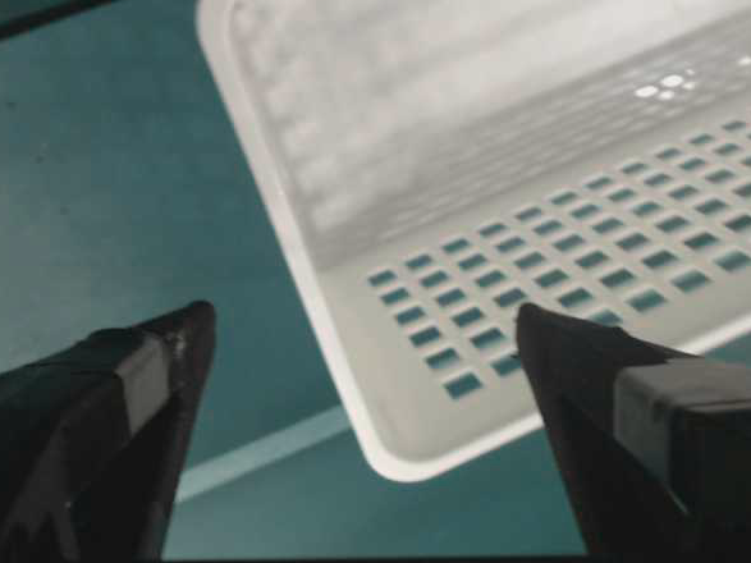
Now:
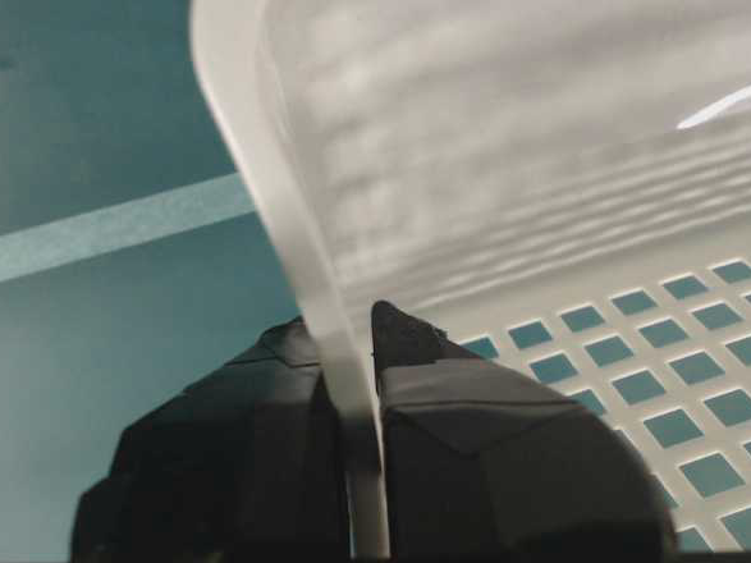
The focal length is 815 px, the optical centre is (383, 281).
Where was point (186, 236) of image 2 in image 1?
[309, 448]
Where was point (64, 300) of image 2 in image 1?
[237, 496]
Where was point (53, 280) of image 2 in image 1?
[230, 485]
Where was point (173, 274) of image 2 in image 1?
[301, 473]
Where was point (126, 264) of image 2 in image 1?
[273, 470]
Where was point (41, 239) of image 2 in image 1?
[224, 461]
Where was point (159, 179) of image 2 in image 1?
[292, 417]
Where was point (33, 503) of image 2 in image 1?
out of view
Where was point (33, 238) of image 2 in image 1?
[220, 461]
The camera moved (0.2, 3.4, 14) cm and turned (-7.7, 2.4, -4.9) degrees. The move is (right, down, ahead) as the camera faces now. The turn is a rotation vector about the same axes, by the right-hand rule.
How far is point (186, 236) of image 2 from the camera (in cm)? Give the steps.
In image 1: (309, 448)
Lens distortion: small
Corrected for the turn = (309, 448) rotated by (7.7, -2.4, 4.9) degrees = (267, 329)
Disparity in y = 329 − 236 = 93 px
Pixels from centre = 329 − 281 = 48 px
Depth = (focal length × move down − pixels from centre × move ahead) ÷ disparity = (815 × 3.4 − 48 × 14) ÷ 93 = (2771 − 672) ÷ 93 = 2099 ÷ 93 = 22.6 cm
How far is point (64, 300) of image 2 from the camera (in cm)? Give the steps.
In image 1: (237, 496)
Lens distortion: small
Corrected for the turn = (237, 496) rotated by (7.7, -2.4, 4.9) degrees = (193, 369)
Disparity in x = 193 − 64 = 129 px
Pixels from centre = 193 − 383 = -190 px
Depth = (focal length × move right − pixels from centre × move ahead) ÷ disparity = (815 × 0.2 − (-190) × 14) ÷ 129 = (163 − (-2660)) ÷ 129 = 2823 ÷ 129 = 21.9 cm
